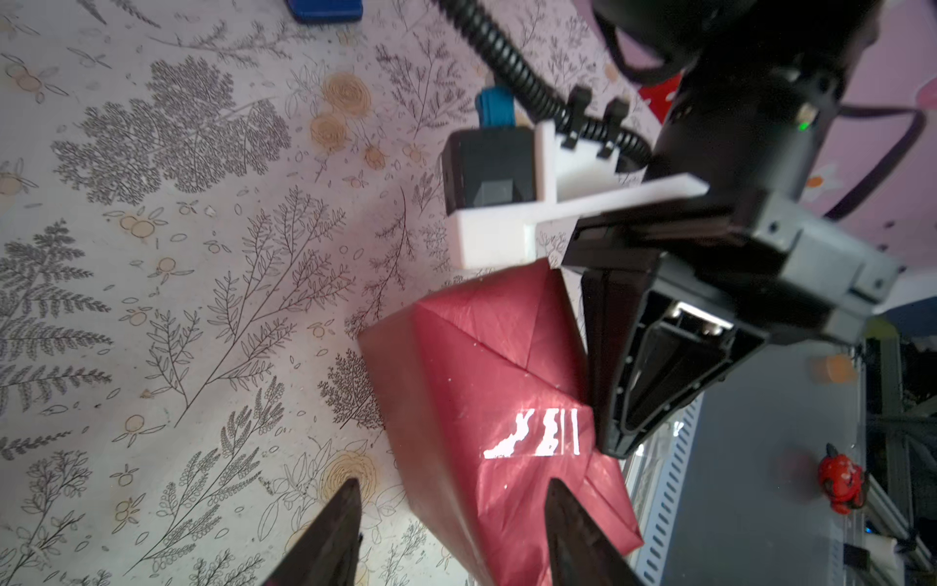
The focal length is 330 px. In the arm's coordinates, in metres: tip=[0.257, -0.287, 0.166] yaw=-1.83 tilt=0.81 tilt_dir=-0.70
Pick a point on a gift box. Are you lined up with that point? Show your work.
Gift box: pixel (476, 359)
Spot straight below the gripper: (360, 438)
Gap right in the image ≈ 0.023 m
Gap up in the image ≈ 0.040 m
Image right, in the arm's axes = (cos(yaw), sin(yaw)) = (cos(-1.83), sin(-1.83)) = (-0.256, -0.967)
Image up, in the arm's axes = (-sin(yaw), cos(yaw)) = (0.967, -0.256)
Move = gap right × image right + gap up × image up = 0.023 × (-0.256, -0.967) + 0.040 × (0.967, -0.256) = (0.033, -0.032) m
Target = tip + move = (0.257, -0.287) + (0.033, -0.032) = (0.290, -0.319) m
Length of the move = √(0.033² + (-0.032)²) = 0.046 m
Lined up (within 0.02 m)? 0.046 ≥ 0.02, so no
